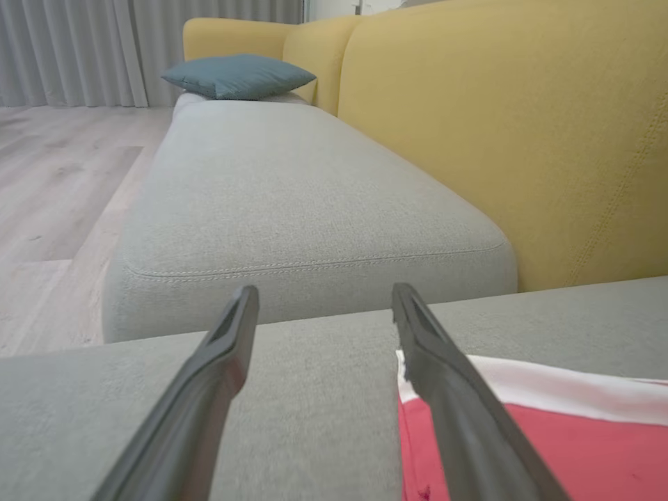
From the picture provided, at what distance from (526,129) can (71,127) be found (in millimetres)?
2701

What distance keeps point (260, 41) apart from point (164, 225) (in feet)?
7.570

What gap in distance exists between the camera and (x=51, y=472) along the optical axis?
141mm

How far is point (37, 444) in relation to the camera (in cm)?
15.3

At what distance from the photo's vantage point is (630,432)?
0.179 m

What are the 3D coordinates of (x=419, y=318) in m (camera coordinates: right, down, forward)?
(0.022, 0.018, 0.089)

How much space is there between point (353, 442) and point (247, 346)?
112 millimetres

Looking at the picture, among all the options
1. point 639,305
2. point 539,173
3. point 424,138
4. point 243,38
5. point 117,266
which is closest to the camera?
point 639,305

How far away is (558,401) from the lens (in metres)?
0.194

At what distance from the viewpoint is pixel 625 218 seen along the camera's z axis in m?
0.436

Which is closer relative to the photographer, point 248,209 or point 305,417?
point 305,417

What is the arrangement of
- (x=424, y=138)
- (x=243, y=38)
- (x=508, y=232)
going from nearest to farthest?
(x=508, y=232) → (x=424, y=138) → (x=243, y=38)

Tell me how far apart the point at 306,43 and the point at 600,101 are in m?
1.588

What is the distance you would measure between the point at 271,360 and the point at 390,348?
0.081 metres

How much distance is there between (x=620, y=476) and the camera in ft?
0.507

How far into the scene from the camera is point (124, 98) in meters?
2.901

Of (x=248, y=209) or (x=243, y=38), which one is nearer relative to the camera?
(x=248, y=209)

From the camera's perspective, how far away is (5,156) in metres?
1.593

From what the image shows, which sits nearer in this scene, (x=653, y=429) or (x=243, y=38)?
(x=653, y=429)

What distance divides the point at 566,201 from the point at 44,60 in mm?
3684

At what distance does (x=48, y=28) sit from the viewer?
99.25 inches

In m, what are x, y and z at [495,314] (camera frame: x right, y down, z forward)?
(0.136, 0.054, 0.287)

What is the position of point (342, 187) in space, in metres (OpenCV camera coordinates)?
(0.012, -0.094, 0.513)
